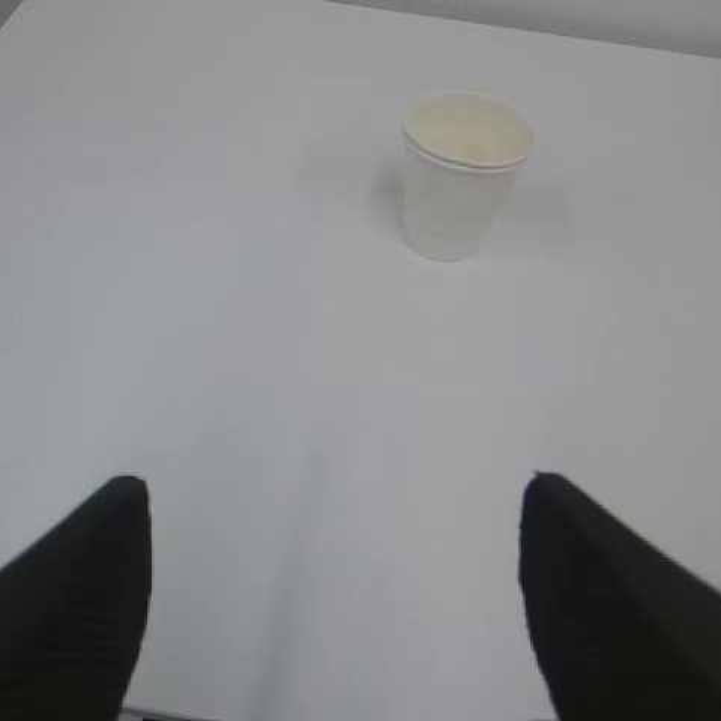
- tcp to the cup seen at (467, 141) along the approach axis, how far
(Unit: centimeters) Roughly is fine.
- Around 38cm forward.
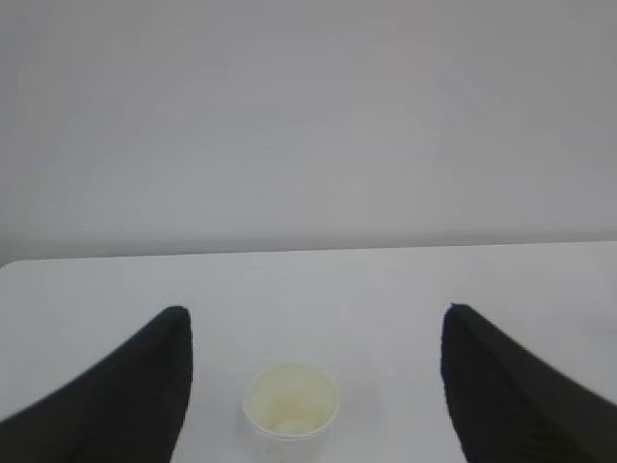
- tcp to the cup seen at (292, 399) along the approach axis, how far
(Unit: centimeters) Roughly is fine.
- Around 24cm forward.
